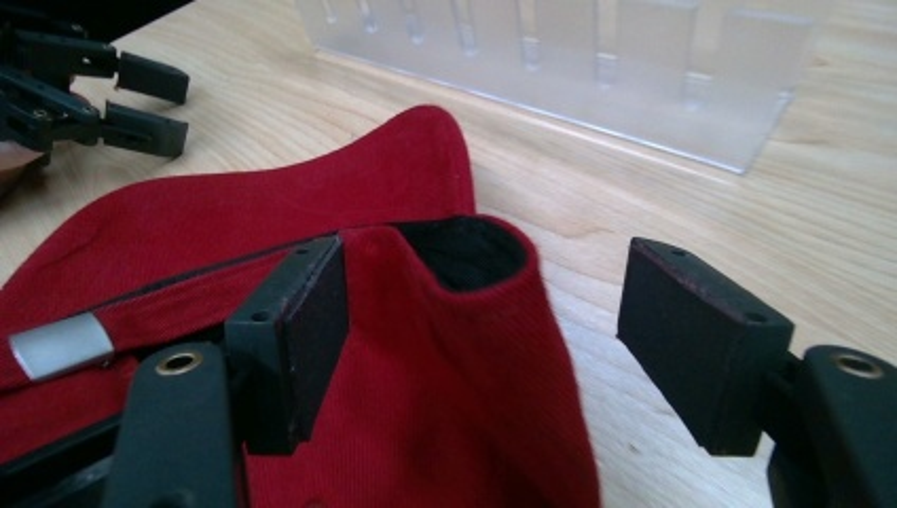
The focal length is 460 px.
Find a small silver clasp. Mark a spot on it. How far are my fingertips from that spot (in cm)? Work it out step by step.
Where the fingertips would meet: at (480, 269), depth: about 11.0 cm
Small silver clasp: at (60, 346), depth: about 16.9 cm
Forward = object depth - fingertip depth = 16.9 - 11.0 = 5.9 cm
Right of the fingertips: about -15.2 cm
Down from the fingertips: about 3.1 cm
Straight-line distance = sqrt(forward^2 + right^2 + down^2) = sqrt(5.9^2 + (-15.2)^2 + 3.1^2) = 16.6 cm
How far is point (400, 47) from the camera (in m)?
0.278
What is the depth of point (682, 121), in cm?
19.5
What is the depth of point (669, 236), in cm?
18.1
